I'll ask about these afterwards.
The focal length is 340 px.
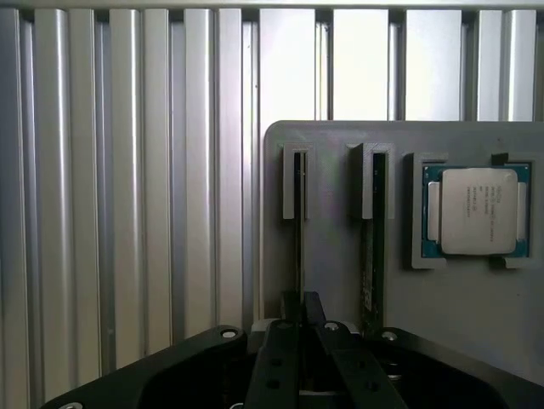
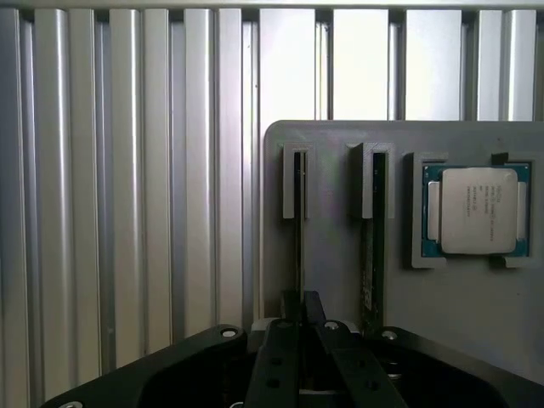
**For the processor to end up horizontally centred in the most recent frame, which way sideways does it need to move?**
Left.

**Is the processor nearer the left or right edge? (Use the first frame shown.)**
Right.

